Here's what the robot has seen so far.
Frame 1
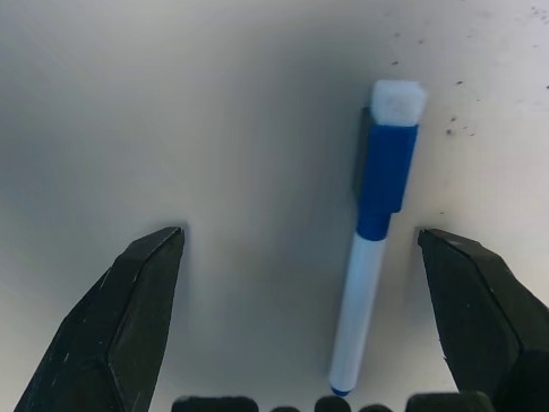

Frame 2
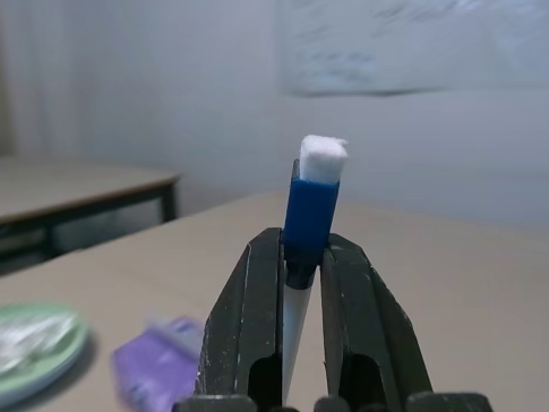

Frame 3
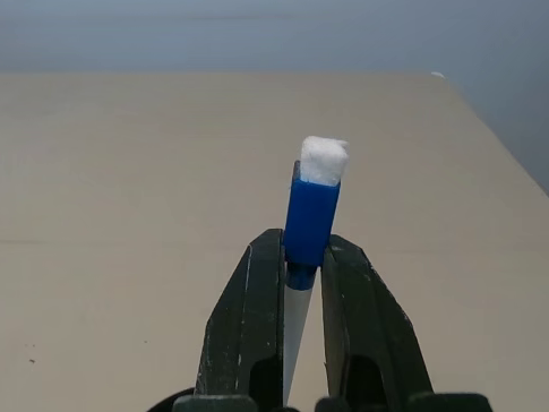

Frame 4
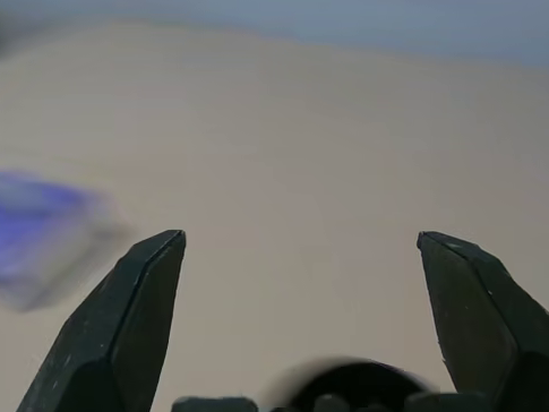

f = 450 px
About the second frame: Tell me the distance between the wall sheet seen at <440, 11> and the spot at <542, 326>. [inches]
Straight line: 40.1 in.
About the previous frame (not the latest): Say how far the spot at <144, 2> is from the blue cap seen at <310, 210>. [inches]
About 54.7 in.
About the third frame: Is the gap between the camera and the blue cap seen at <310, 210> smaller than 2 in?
Nope.
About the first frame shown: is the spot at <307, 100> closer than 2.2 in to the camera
Nope.
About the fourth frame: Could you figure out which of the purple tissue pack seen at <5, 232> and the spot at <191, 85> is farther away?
The spot at <191, 85>.
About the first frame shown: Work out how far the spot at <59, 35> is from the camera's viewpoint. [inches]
Depth: 3.9 in.
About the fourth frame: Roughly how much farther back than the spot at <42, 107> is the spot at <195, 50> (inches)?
Around 10.3 in deeper.
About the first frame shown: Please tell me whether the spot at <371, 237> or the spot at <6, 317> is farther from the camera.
The spot at <6, 317> is further away.
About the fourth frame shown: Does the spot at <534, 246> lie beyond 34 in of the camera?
Nope.
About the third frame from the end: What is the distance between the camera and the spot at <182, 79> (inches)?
It's roughly 78.8 in from the lens.
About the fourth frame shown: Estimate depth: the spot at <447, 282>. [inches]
4.2 in from the camera.
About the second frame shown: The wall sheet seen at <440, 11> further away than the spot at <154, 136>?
Nope.
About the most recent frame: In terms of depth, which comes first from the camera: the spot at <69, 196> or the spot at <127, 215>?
That would be the spot at <69, 196>.
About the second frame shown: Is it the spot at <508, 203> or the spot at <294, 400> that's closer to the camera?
Pretty sure it's the spot at <294, 400>.
